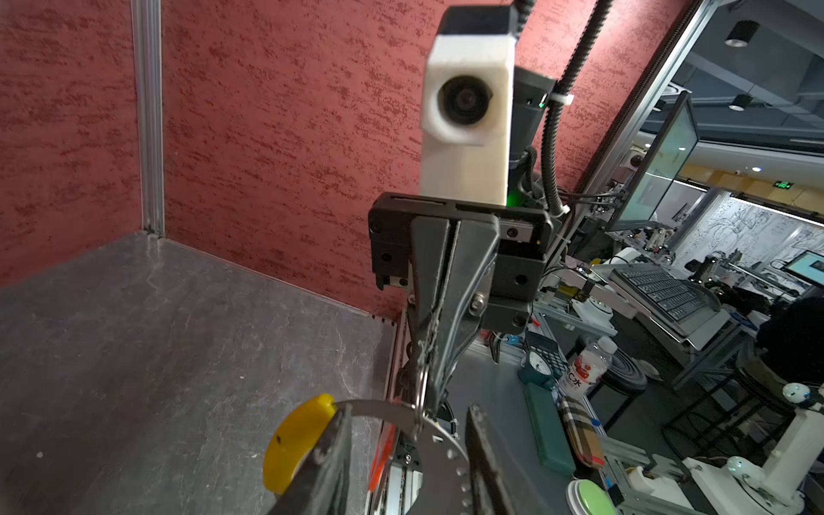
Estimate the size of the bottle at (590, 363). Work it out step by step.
True size ≈ 18.3 cm
Opposite edges: (563, 395), (611, 339)
Apparent size = sqrt((611 - 563)^2 + (395 - 339)^2) = 74 px
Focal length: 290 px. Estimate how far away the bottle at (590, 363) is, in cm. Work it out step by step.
Depth = focal length * true size / apparent size = 290 * 18.3 / 74 = 71.7 cm
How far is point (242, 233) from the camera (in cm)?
80.7
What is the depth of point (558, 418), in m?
0.701
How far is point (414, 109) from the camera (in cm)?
64.9
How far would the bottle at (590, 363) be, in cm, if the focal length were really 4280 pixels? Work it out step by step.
Depth = focal length * true size / apparent size = 4280 * 18.3 / 74 = 1058.4 cm
